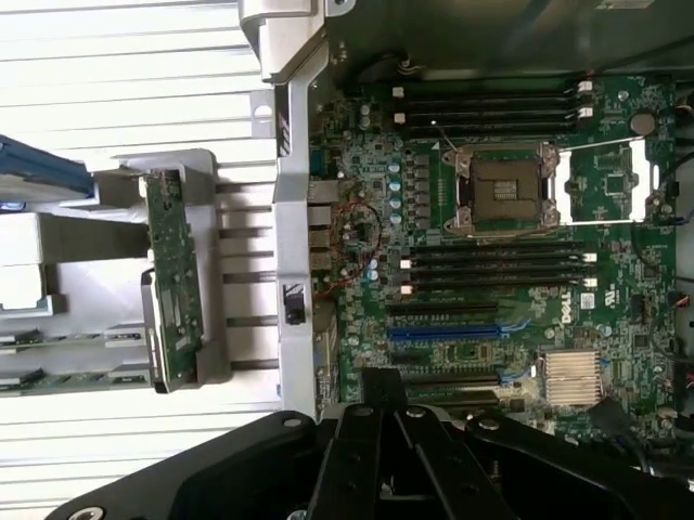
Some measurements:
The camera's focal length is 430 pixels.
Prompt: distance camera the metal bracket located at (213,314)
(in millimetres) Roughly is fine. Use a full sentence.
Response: The depth of the metal bracket located at (213,314) is 378 mm.

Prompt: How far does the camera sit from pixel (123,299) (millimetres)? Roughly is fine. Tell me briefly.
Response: The z-distance from the camera to pixel (123,299) is 376 mm.

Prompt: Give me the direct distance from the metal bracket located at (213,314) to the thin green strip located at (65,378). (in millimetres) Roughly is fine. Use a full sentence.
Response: The direct distance between the metal bracket located at (213,314) and the thin green strip located at (65,378) works out to 137 mm.

